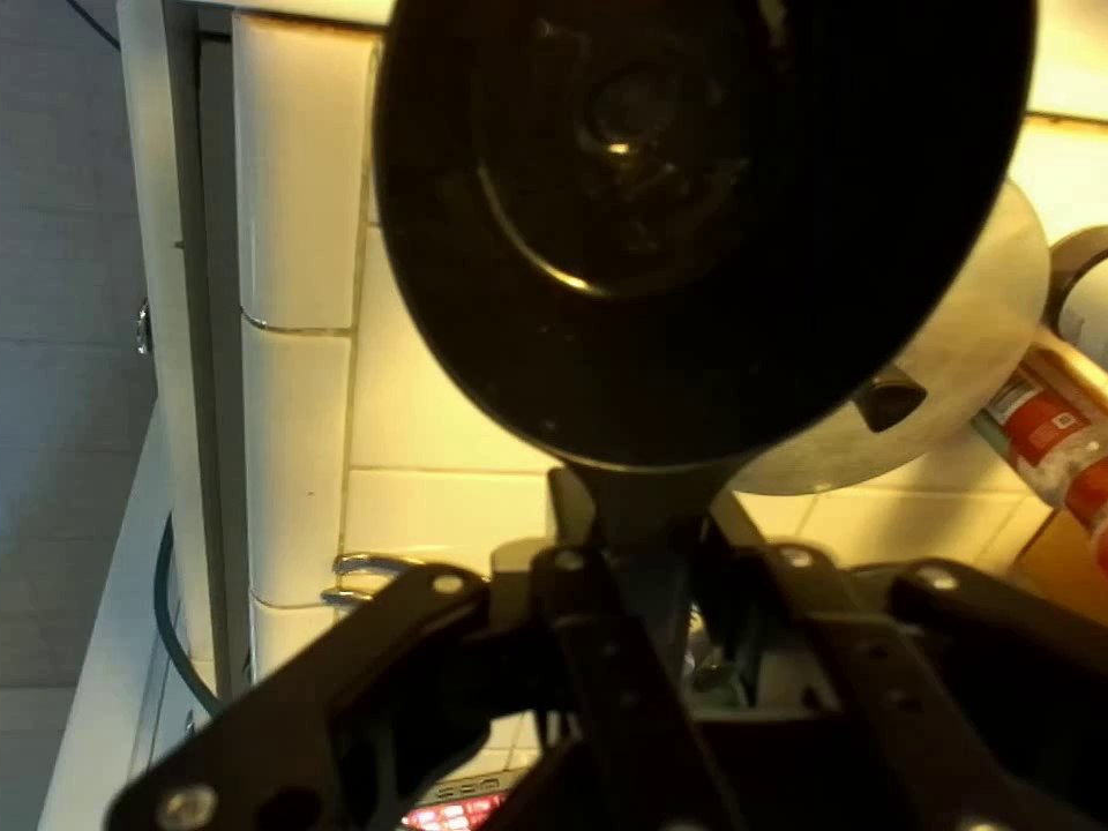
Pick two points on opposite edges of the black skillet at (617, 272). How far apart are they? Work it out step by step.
Real size ~ 8.5 cm
Edges: (395, 272), (956, 272)
Size in pixels = 956 - 395 = 561 px
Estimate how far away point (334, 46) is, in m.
0.25
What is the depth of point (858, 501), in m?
0.41
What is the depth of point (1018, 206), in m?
0.30
